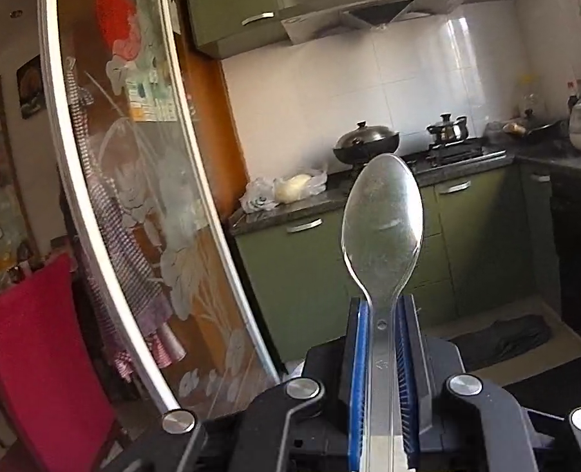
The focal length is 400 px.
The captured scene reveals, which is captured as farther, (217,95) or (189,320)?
(217,95)

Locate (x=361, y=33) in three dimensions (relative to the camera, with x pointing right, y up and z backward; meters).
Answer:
(0.345, 1.099, -1.940)

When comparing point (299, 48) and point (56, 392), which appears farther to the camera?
point (299, 48)

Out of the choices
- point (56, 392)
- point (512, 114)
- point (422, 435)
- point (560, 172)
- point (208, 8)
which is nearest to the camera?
point (422, 435)

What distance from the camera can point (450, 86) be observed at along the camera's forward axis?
6.373 feet

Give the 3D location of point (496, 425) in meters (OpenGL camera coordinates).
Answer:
(0.037, -0.037, -0.062)

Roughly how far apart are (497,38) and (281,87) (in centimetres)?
127.0

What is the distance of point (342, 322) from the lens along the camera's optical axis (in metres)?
1.802

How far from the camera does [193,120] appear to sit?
165.0 cm

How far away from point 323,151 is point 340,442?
83.23 inches

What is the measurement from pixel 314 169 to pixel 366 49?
0.733 meters

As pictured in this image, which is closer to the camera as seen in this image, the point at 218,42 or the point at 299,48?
the point at 218,42

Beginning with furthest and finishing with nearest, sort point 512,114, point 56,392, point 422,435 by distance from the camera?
point 512,114 → point 56,392 → point 422,435

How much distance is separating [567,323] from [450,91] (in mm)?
1364

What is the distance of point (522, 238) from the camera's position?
157.5 centimetres

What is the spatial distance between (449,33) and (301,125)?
0.987 metres

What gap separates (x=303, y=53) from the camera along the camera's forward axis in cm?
200.8

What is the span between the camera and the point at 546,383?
119.1cm

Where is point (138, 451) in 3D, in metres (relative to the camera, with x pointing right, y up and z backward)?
(-0.032, -0.041, -0.065)

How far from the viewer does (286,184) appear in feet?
6.102

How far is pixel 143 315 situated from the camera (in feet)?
3.179

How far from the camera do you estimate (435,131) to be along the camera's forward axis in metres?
1.733
